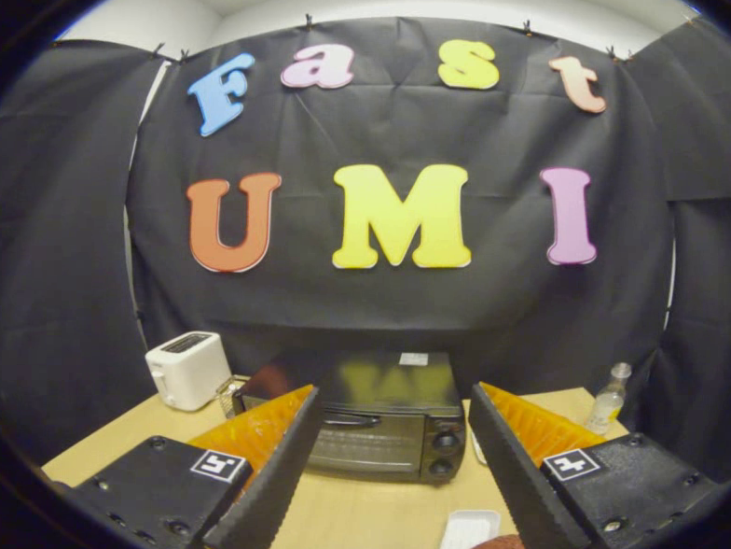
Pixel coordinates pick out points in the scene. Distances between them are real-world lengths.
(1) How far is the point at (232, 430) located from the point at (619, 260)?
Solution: Around 94.8 centimetres.
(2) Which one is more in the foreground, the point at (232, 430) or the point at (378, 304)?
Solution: The point at (232, 430).
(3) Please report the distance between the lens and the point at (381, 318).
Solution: Around 75.9 centimetres.
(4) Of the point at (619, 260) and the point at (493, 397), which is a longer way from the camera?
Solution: The point at (619, 260).
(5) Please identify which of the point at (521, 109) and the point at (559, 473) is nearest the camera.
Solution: The point at (559, 473).
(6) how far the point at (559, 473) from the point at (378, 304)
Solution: Around 71.0 centimetres.
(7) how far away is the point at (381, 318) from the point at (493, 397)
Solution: Around 64.0 centimetres.
